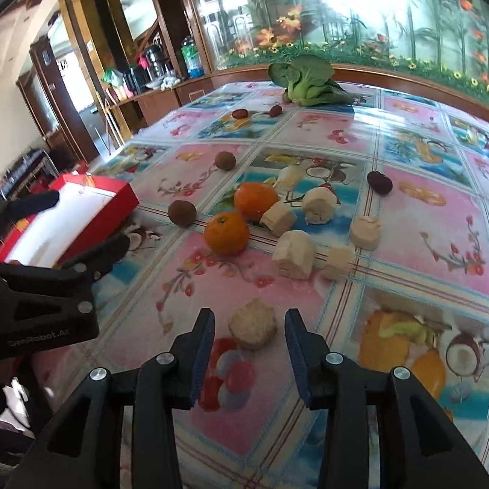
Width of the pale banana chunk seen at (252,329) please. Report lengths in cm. 2.6
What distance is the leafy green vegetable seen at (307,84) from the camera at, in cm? 31.3
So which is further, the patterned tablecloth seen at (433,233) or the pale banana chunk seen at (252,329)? patterned tablecloth
